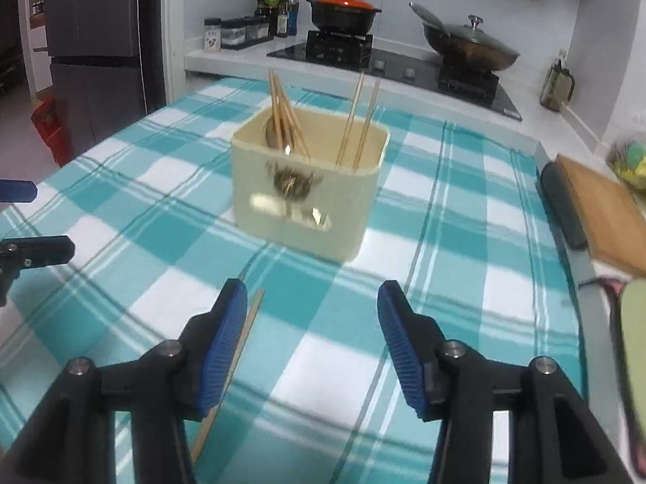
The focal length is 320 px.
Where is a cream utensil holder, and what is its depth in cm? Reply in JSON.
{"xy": [311, 205], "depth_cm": 32.7}
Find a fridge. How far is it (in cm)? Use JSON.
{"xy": [98, 4], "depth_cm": 82.3}
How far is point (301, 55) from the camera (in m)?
0.903
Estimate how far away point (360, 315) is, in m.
0.311
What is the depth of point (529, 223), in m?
0.453
